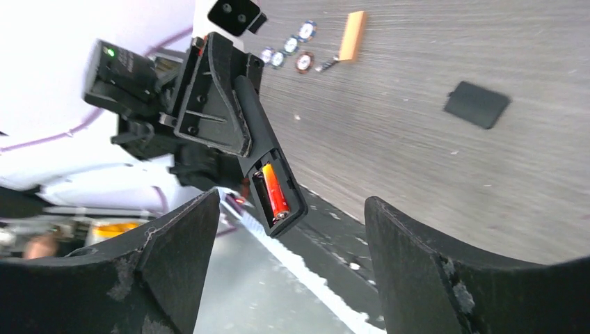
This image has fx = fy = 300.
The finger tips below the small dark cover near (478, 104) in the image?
yes

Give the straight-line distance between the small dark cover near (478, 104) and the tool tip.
27.4 centimetres

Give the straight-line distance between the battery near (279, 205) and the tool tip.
5.0 centimetres

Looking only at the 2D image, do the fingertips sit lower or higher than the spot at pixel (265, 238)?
higher

